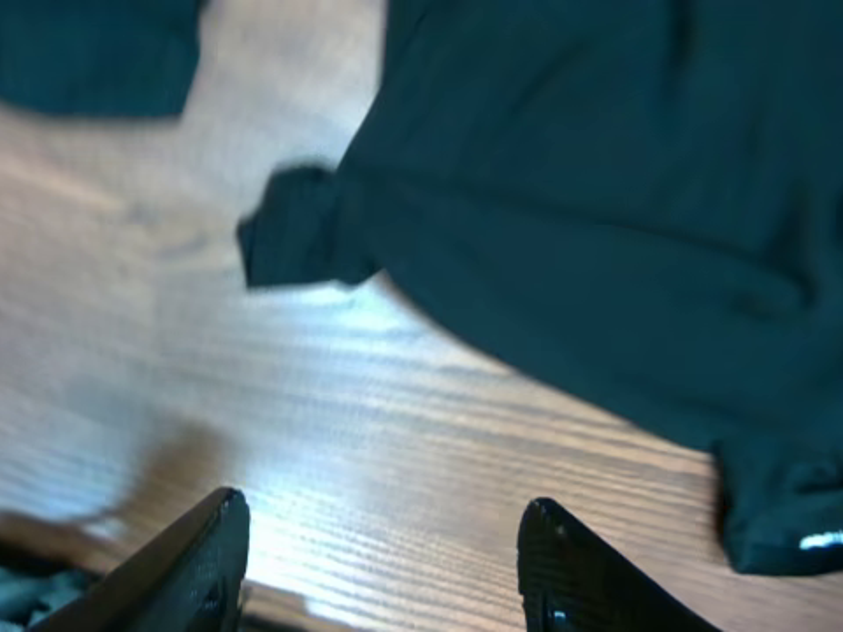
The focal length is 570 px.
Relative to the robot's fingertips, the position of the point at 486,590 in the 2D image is lower.
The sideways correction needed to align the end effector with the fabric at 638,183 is 16.6 centimetres to the right.
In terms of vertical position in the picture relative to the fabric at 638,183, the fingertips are further down.
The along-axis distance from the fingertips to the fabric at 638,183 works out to 31.0 centimetres.
